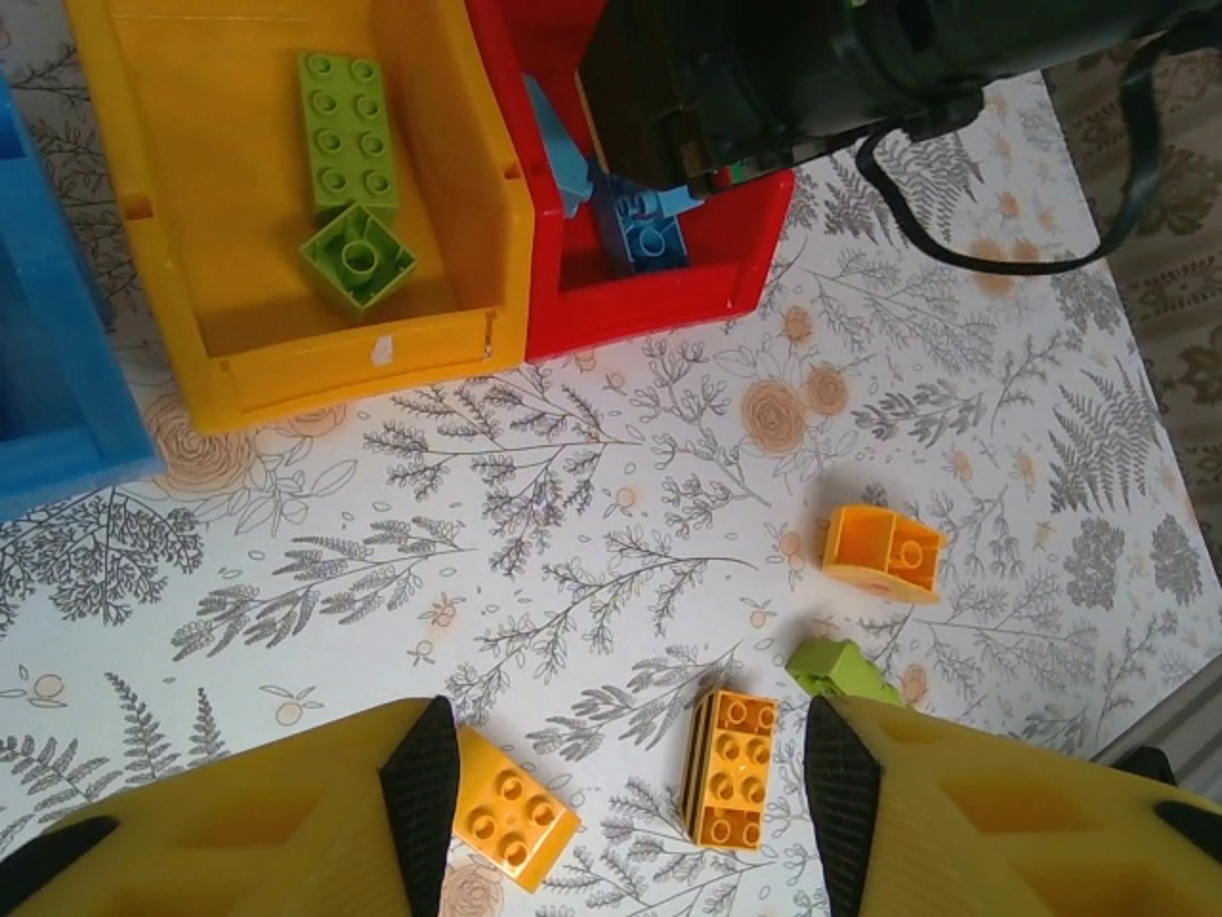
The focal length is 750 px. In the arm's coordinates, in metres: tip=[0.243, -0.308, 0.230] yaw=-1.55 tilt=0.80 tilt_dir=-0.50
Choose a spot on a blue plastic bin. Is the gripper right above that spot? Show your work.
Blue plastic bin: pixel (73, 438)
Where the gripper would land: (370, 665)
Error right in the picture: about -0.092 m
Error up in the picture: about 0.066 m
Picture right, in the arm's axes = (cos(yaw), sin(yaw)) = (cos(-1.55), sin(-1.55)) = (0.021, -1.000)
Picture up, in the arm's axes = (-sin(yaw), cos(yaw)) = (1.000, 0.021)
Move = error right * picture right + error up * picture up = -0.092 * (0.021, -1.000) + 0.066 * (1.000, 0.021) = (0.064, 0.093) m
New position = tip + move = (0.243, -0.308) + (0.064, 0.093) = (0.307, -0.215) m
Distance to move = sqrt(0.064^2 + 0.093^2) = 0.113 m
Lined up (within 0.02 m)? 0.113 >= 0.02, so no
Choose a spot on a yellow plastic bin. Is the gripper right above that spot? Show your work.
Yellow plastic bin: pixel (193, 77)
Where the gripper would land: (370, 665)
Error right in the picture: about -0.080 m
Error up in the picture: about 0.223 m
Picture right, in the arm's axes = (cos(yaw), sin(yaw)) = (cos(-1.55), sin(-1.55)) = (0.021, -1.000)
Picture up, in the arm's axes = (-sin(yaw), cos(yaw)) = (1.000, 0.021)
Move = error right * picture right + error up * picture up = -0.080 * (0.021, -1.000) + 0.223 * (1.000, 0.021) = (0.221, 0.085) m
New position = tip + move = (0.243, -0.308) + (0.221, 0.085) = (0.464, -0.223) m
Distance to move = sqrt(0.221^2 + 0.085^2) = 0.237 m
Lined up (within 0.02 m)? 0.237 >= 0.02, so no
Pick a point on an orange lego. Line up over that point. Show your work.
Orange lego: pixel (506, 816)
Where the gripper would land: (370, 665)
Error right in the picture: about 0.049 m
Error up in the picture: about -0.055 m
Picture right, in the arm's axes = (cos(yaw), sin(yaw)) = (cos(-1.55), sin(-1.55)) = (0.021, -1.000)
Picture up, in the arm's axes = (-sin(yaw), cos(yaw)) = (1.000, 0.021)
Move = error right * picture right + error up * picture up = 0.049 * (0.021, -1.000) + (-0.055) * (1.000, 0.021) = (-0.054, -0.050) m
New position = tip + move = (0.243, -0.308) + (-0.054, -0.050) = (0.189, -0.358) m
Distance to move = sqrt((-0.054)^2 + (-0.050)^2) = 0.074 m
Lined up before moving (within 0.02 m)? 0.074 >= 0.02, so no
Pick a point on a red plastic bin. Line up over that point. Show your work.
Red plastic bin: pixel (583, 306)
Where the gripper would land: (370, 665)
Error right in the picture: about 0.067 m
Error up in the picture: about 0.138 m
Picture right, in the arm's axes = (cos(yaw), sin(yaw)) = (cos(-1.55), sin(-1.55)) = (0.021, -1.000)
Picture up, in the arm's axes = (-sin(yaw), cos(yaw)) = (1.000, 0.021)
Move = error right * picture right + error up * picture up = 0.067 * (0.021, -1.000) + 0.138 * (1.000, 0.021) = (0.139, -0.064) m
New position = tip + move = (0.243, -0.308) + (0.139, -0.064) = (0.382, -0.372) m
Distance to move = sqrt(0.139^2 + (-0.064)^2) = 0.153 m
Lined up before moving (within 0.02 m)? 0.153 >= 0.02, so no
